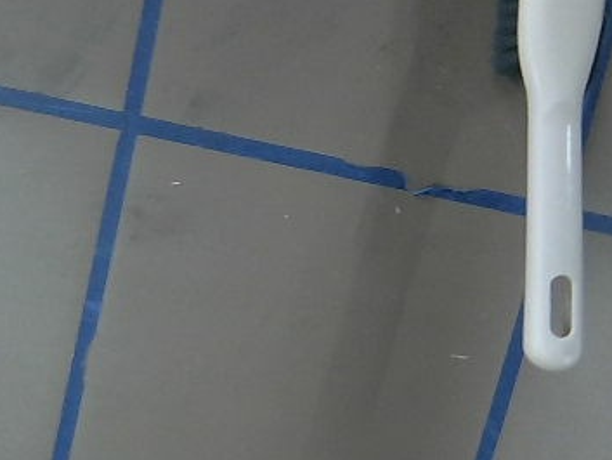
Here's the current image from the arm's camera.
> Length of the straight line joining point x=137, y=52 and point x=39, y=389? Measure in inches. Roughly is fine. Leave out the unit.
8
> Let me know the depth of point x=416, y=448. Measure in inches. Roughly is fine. Leave out the unit.
19
> In this picture, how far from the camera is point x=91, y=243? Measure in inches. Roughly is fine. Leave out the unit.
17
> Measure the straight-line distance from point x=416, y=448 to point x=115, y=410. Measure in inches. Roughly is fine. Leave out the unit.
7
> What distance separates point x=137, y=52 from the camera? Measure in inches. Roughly is fine. Leave out the unit.
17
> Need the closer of point x=531, y=256 and point x=115, y=410 to the camera.
point x=531, y=256
> I want to know how far point x=39, y=389 is from the camera. Measure in inches. Roughly is fine. Leave out the unit.
18
> Estimate how far point x=91, y=243 lies from point x=134, y=424 in the physical scene. Measure in inches. Roughly is fine. Leave out the unit.
4
